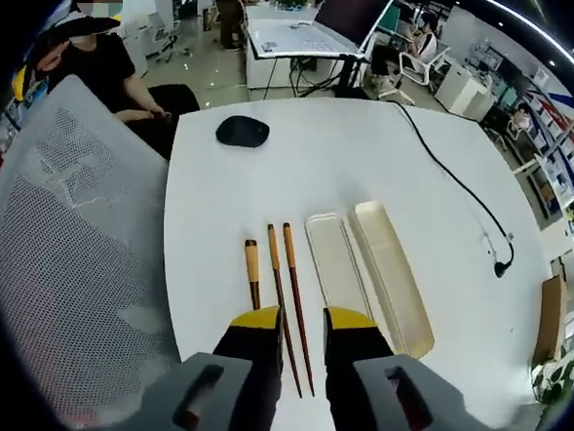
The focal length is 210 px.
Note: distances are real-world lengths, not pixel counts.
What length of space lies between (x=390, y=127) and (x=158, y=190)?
51.6cm

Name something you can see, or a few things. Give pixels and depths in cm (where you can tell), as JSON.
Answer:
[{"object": "shallow tray", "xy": [335, 264], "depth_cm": 26.1}, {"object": "black mouse", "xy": [243, 131], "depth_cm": 33.4}, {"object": "white desk", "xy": [220, 203], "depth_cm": 29.4}, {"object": "deeper lid", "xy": [394, 276], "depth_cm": 24.5}, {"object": "black cable", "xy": [471, 192]}]

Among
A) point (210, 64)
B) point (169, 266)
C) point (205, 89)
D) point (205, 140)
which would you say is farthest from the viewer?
point (210, 64)

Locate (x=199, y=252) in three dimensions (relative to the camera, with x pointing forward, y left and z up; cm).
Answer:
(25.8, 11.8, -4.9)

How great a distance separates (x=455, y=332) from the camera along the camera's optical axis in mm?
211

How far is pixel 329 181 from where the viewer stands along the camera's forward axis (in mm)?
325

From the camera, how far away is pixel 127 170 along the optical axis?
26.3cm

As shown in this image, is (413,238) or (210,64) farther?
(210,64)

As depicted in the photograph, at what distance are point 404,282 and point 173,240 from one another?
32.6cm

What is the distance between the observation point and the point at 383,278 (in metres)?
0.25

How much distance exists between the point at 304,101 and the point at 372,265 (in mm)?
388

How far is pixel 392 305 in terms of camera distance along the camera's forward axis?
0.23m

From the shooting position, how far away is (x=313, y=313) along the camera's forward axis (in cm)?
23.1

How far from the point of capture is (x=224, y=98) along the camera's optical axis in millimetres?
1757

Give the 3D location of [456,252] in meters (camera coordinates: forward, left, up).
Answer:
(0.279, -0.308, -0.067)

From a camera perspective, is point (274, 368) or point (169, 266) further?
point (169, 266)

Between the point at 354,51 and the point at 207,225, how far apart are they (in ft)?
1.68

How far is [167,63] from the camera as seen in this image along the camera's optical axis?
240.1 centimetres
